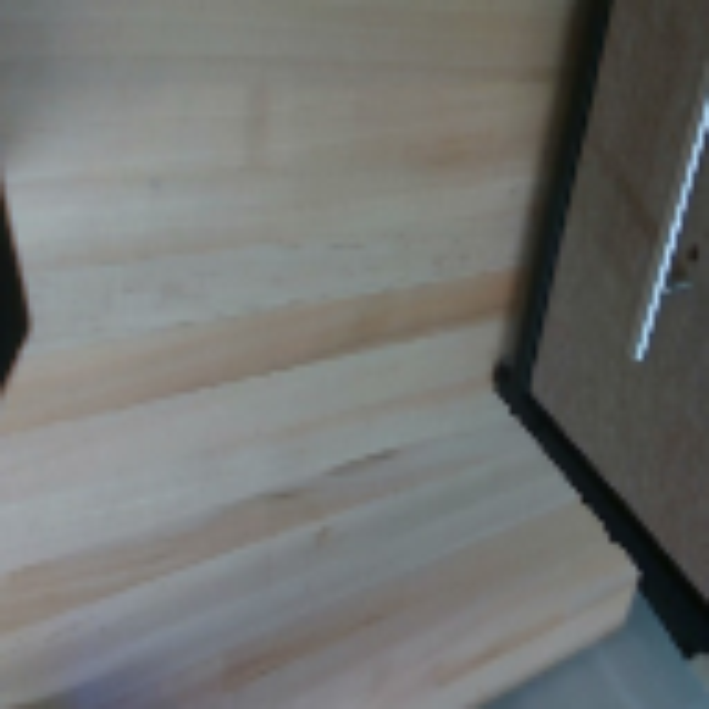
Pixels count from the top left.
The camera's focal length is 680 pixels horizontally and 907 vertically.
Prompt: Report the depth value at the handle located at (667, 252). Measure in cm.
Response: 44.8cm

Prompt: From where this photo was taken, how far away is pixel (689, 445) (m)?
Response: 0.457m

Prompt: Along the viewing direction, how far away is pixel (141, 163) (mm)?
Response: 363mm

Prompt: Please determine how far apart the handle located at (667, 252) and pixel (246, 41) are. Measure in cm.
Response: 28.3cm

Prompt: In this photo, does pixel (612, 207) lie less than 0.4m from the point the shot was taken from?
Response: no

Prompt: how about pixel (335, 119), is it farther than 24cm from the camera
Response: yes

